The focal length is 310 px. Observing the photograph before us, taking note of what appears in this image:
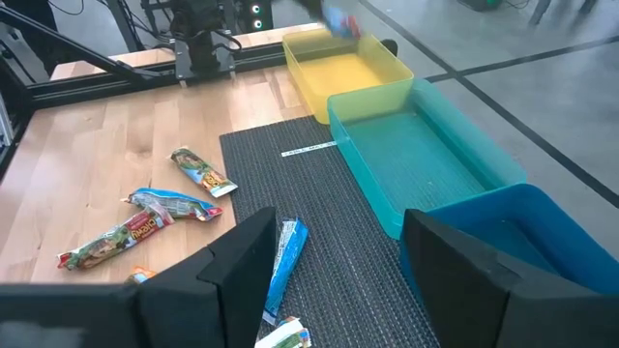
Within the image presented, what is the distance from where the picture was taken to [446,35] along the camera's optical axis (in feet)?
8.557

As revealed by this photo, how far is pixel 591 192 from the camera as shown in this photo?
1.454 meters

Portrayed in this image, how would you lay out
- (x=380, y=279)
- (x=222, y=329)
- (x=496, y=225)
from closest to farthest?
(x=222, y=329), (x=380, y=279), (x=496, y=225)

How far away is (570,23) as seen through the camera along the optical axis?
2697mm

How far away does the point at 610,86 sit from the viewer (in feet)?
6.683

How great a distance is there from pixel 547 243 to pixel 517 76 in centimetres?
225.6

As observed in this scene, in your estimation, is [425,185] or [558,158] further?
[558,158]

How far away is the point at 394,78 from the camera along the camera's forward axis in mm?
608

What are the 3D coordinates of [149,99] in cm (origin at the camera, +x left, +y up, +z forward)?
(33.5, 15.6, 64.8)

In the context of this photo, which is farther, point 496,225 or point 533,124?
point 533,124

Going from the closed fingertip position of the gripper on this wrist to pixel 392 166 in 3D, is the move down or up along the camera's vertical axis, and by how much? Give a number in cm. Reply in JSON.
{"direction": "up", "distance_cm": 2.9}

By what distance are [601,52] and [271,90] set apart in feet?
9.595

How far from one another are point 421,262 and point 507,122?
6.837ft

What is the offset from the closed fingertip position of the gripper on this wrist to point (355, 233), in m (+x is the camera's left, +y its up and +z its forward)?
(-0.051, -0.062, 0.307)

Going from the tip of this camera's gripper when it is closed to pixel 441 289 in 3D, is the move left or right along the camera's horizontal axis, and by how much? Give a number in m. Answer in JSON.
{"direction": "right", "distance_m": 0.024}

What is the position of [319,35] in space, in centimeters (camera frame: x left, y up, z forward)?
(-2.3, 31.6, 70.9)

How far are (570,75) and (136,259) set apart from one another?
109.89 inches

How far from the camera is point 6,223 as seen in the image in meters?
0.447

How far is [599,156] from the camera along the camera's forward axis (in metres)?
1.612

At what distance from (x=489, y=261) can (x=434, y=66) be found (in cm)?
250.4

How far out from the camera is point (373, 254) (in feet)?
1.295

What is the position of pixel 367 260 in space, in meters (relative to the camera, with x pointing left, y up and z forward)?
(-0.072, -0.109, 0.390)

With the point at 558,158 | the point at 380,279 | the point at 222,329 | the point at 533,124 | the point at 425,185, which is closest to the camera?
the point at 222,329

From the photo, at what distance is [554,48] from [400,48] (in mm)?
1182

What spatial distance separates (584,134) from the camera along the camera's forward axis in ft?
5.668

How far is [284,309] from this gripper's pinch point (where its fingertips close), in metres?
0.282

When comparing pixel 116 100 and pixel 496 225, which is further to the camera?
pixel 116 100
